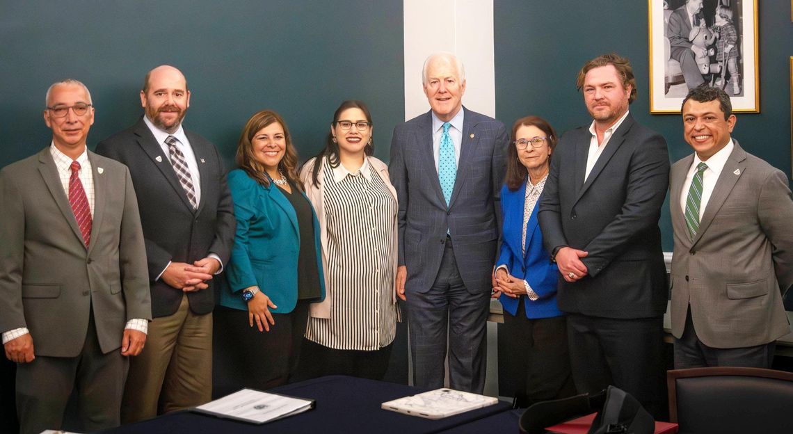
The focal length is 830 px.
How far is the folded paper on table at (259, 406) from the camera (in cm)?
247.9
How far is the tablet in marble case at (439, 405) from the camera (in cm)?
248.8
